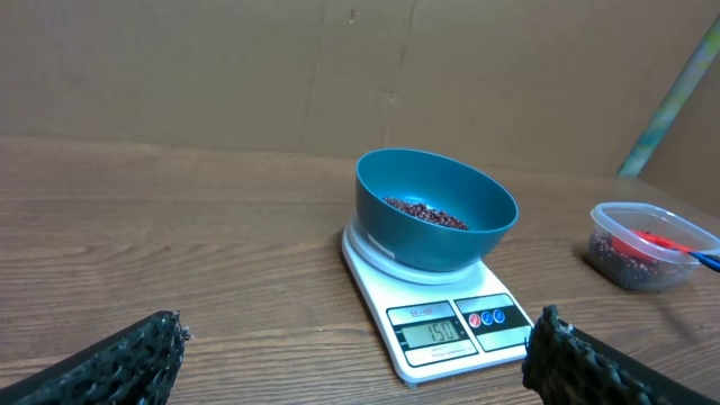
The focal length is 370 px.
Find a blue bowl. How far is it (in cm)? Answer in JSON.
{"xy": [428, 243], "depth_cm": 31.5}
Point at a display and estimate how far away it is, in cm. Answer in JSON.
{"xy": [438, 331], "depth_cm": 31.8}
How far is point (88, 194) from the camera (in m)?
0.410
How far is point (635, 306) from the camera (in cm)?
44.3
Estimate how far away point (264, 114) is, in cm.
58.3
